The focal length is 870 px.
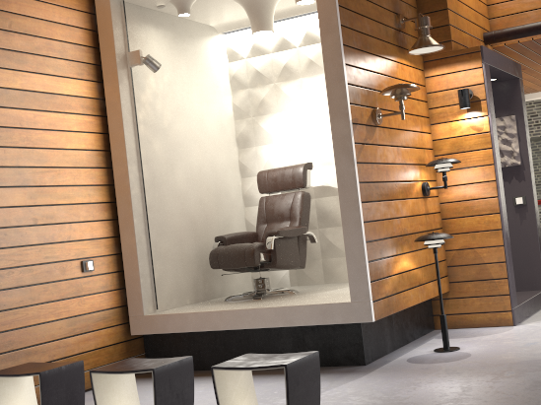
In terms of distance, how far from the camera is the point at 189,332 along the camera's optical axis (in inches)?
264

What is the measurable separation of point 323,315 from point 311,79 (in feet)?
8.62

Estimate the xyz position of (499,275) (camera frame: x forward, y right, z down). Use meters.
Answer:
(7.09, 1.87, 0.60)

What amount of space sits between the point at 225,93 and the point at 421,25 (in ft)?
6.91

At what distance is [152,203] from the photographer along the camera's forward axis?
693cm

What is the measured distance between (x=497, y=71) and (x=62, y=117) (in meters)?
3.78

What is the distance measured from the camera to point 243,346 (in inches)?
255

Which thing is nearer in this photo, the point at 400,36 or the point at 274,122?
the point at 400,36

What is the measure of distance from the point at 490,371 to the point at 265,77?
3.75m

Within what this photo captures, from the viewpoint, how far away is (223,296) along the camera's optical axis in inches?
302

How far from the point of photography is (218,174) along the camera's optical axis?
7830 mm

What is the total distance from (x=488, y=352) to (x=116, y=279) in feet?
9.24

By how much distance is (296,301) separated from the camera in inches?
252

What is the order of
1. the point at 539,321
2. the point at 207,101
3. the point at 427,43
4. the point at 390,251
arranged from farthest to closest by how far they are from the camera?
the point at 207,101 > the point at 539,321 > the point at 427,43 > the point at 390,251

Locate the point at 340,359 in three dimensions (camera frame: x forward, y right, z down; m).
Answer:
(6.11, 0.49, 1.10)

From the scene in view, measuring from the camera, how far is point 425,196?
699 centimetres

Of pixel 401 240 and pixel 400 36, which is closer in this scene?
pixel 401 240

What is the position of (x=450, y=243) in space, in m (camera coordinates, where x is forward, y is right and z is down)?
(7.28, 1.51, 0.35)

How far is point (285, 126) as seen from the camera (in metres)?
7.93

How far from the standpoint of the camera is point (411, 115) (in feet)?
22.7

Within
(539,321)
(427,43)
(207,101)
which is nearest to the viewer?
(427,43)

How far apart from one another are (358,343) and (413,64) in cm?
243

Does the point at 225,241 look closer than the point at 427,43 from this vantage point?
No
